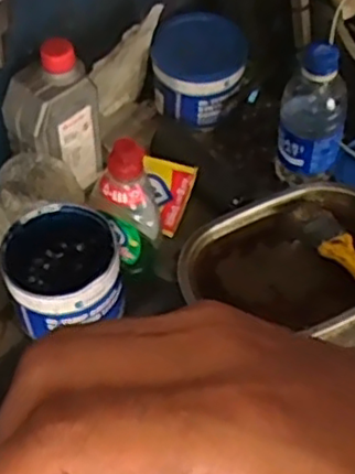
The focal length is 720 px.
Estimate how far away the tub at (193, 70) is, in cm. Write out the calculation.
Edges: (198, 12), (198, 128)
True size ≈ 13.0 cm
Size in the image = 128 - 12 = 116 px
Depth = focal length × true size / size in the image = 720 × 13.0 / 116 = 80.7 cm
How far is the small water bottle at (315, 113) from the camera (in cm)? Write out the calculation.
Edges: (321, 41), (306, 182)
True size ≈ 14.0 cm
Size in the image = √((321 - 306)² + (182 - 41)²) = 142 px
Depth = focal length × true size / size in the image = 720 × 14.0 / 142 = 71.0 cm
